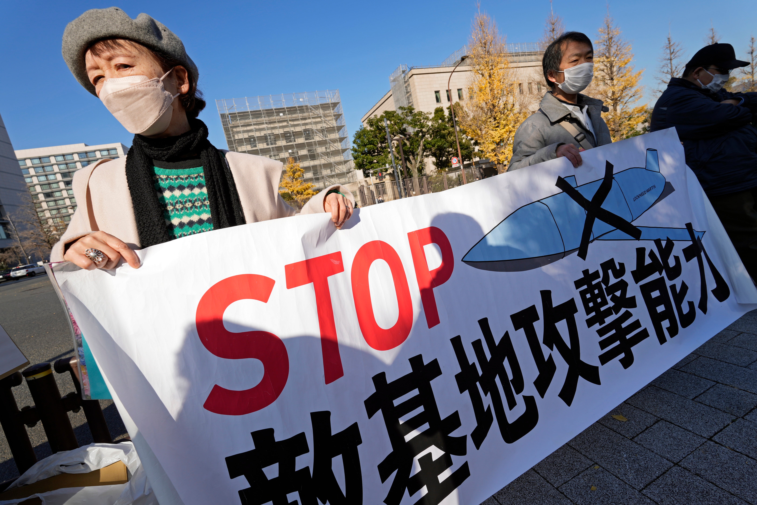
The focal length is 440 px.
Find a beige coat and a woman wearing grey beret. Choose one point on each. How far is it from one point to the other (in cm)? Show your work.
Beige coat: at (118, 207), depth ≈ 99.5 cm
Woman wearing grey beret: at (160, 150), depth ≈ 105.3 cm
Offset across the image ≈ 15.5 cm
Depth offset = 105.3 − 99.5 = 5.8 cm
Total distance = √(offset across the image² + depth offset²) = √(15.5² + 5.8²) = 16.5 cm
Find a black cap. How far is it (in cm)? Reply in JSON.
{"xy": [716, 57], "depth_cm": 209.4}
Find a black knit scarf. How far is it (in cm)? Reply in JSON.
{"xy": [178, 152], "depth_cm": 106.4}
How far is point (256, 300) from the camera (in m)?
0.970
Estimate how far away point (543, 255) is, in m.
1.342
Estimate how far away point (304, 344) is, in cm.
98.9
